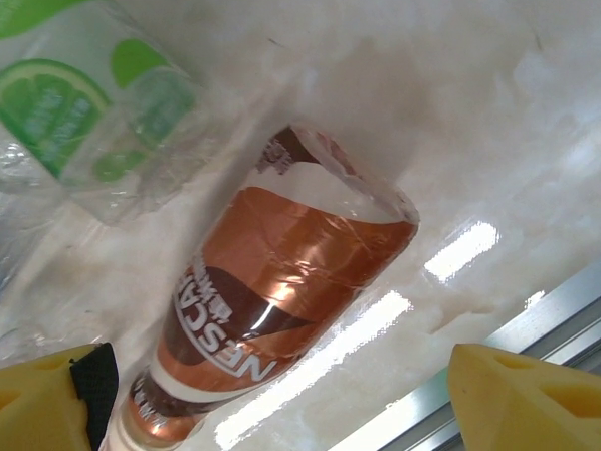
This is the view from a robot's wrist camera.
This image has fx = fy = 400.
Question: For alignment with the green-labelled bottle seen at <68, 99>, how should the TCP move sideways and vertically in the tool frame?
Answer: Left by 6.6 centimeters, up by 5.1 centimeters.

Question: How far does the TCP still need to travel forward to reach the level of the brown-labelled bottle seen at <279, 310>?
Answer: 2.6 centimeters.

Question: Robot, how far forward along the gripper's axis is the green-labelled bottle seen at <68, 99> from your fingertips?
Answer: 5.6 centimeters.

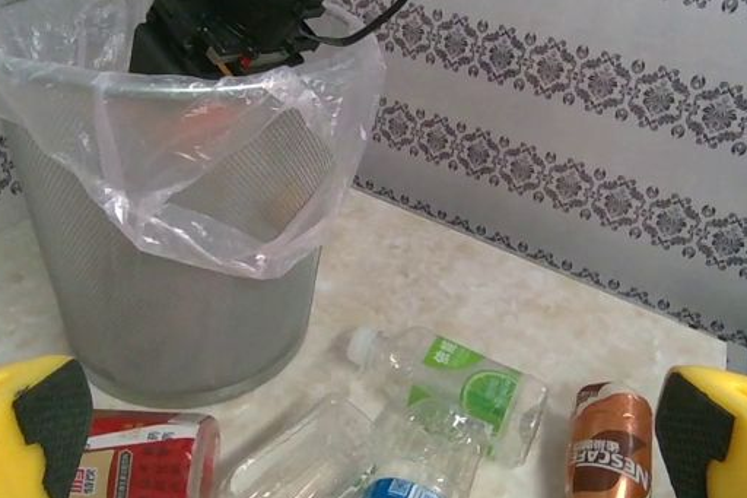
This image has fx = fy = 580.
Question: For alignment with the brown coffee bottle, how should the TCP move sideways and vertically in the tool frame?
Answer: Right by 16.4 centimeters, down by 26.8 centimeters.

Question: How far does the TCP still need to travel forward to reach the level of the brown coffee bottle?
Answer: 20.7 centimeters.

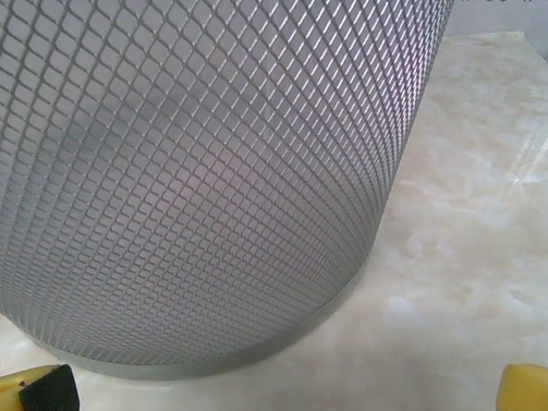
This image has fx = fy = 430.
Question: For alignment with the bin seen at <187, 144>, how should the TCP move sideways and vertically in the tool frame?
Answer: Left by 2.1 centimeters, up by 4.9 centimeters.

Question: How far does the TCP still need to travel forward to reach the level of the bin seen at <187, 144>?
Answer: 1.8 centimeters.

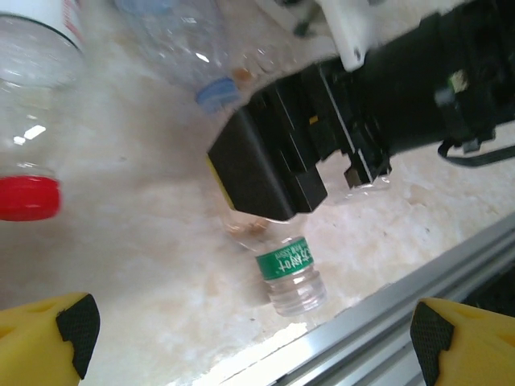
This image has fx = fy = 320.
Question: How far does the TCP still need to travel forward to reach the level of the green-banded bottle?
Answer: 10.3 centimeters.

